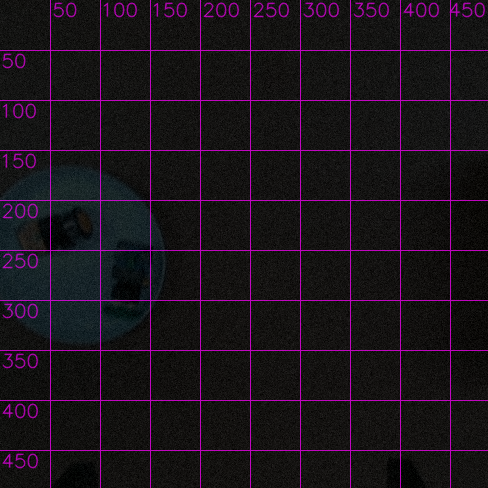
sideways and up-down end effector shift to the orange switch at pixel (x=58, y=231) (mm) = 209 left, 88 up
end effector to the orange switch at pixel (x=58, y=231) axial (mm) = 334
